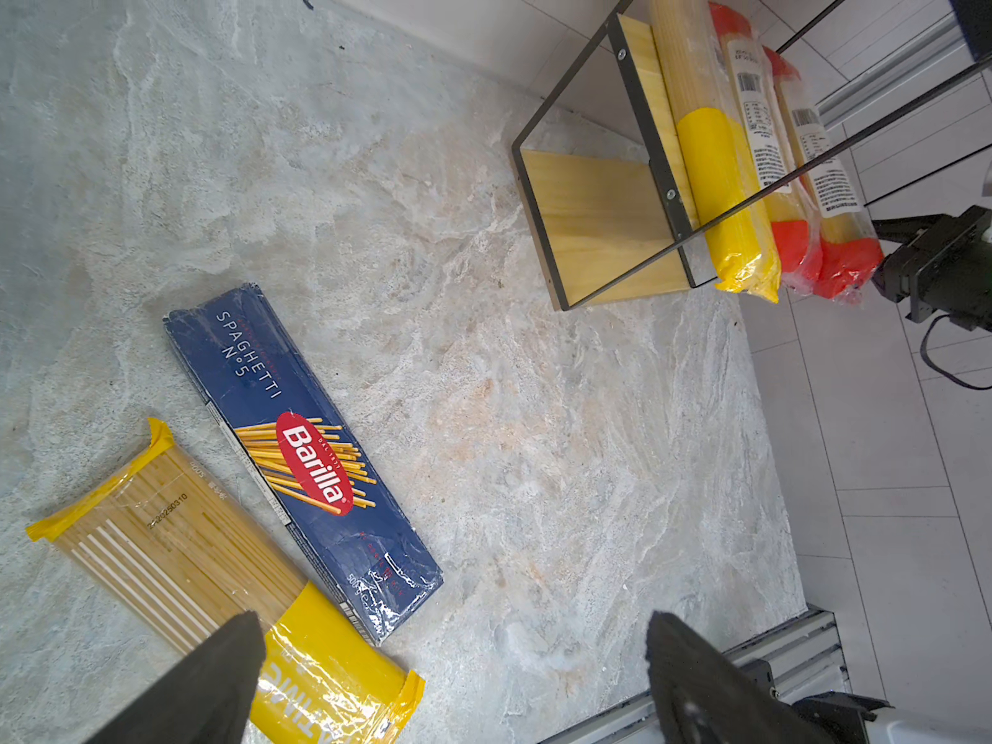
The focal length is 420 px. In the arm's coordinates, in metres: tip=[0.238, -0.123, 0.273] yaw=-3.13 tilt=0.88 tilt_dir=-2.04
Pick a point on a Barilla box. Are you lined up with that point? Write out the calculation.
Barilla box: pixel (270, 404)
Where the gripper would land if lowered vertically: (288, 550)
Gap right in the image ~ -0.028 m
Gap up in the image ~ 0.098 m
Image right, in the arm's axes = (cos(yaw), sin(yaw)) = (cos(-3.13), sin(-3.13)) = (-1.000, -0.012)
Image up, in the arm's axes = (-sin(yaw), cos(yaw)) = (0.012, -1.000)
Move = gap right * image right + gap up * image up = -0.028 * (-1.000, -0.012) + 0.098 * (0.012, -1.000) = (0.029, -0.098) m
New position = tip + move = (0.238, -0.123) + (0.029, -0.098) = (0.267, -0.221) m
Length of the move = sqrt(0.029**2 + (-0.098)**2) = 0.102 m
Lined up (within 0.02 m)? 0.102 >= 0.02, so no
